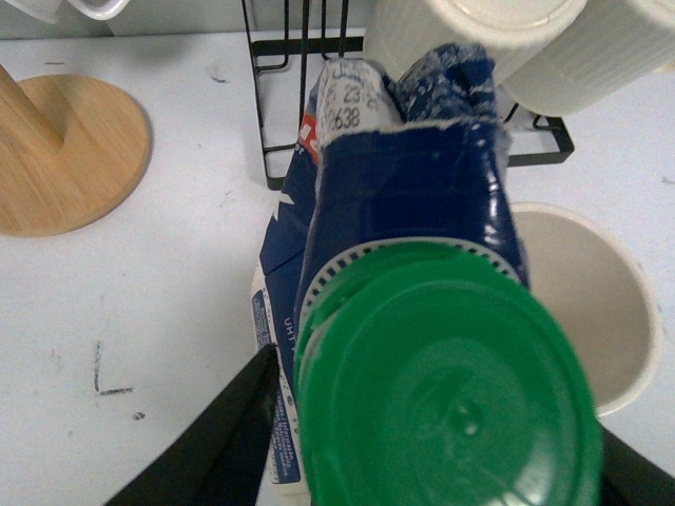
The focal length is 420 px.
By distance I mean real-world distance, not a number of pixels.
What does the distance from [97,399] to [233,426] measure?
0.193 metres

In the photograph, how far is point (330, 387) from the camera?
0.055 metres

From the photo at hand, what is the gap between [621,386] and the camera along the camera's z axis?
0.168m

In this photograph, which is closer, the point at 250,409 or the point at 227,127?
the point at 250,409

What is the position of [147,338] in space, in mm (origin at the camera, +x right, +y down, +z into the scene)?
(-108, 45, 238)

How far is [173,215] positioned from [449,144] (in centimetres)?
24.3

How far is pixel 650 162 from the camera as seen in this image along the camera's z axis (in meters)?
0.325

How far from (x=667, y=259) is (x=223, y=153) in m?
0.317

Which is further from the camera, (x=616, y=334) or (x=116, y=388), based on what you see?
(x=116, y=388)

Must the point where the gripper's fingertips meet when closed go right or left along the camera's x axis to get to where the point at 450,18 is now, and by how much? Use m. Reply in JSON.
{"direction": "right", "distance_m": 0.032}

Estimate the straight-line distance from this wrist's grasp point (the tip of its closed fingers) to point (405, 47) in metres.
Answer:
0.143

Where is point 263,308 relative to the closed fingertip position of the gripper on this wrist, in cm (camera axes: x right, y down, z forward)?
(-3.4, -0.5, 4.2)

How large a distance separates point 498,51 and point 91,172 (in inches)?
9.63

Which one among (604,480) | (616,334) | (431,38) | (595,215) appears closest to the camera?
(604,480)

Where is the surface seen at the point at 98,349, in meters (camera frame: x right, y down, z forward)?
(-0.133, 0.050, 0.233)

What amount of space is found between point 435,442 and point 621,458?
0.114ft

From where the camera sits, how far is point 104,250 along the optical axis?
0.850 ft

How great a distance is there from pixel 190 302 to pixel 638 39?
25.6cm

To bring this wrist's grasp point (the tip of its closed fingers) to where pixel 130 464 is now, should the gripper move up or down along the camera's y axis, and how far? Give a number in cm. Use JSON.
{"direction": "down", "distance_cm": 8.2}

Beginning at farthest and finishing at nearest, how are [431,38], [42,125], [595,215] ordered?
[595,215]
[42,125]
[431,38]

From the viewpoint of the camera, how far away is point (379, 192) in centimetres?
6.6

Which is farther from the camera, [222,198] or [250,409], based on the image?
[222,198]

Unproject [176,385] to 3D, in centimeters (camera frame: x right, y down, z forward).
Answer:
(-8.8, 6.9, 22.9)

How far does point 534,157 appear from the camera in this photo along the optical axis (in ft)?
1.019

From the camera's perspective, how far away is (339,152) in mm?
69

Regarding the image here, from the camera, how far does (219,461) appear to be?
0.210 ft

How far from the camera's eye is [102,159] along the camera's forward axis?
0.271 meters
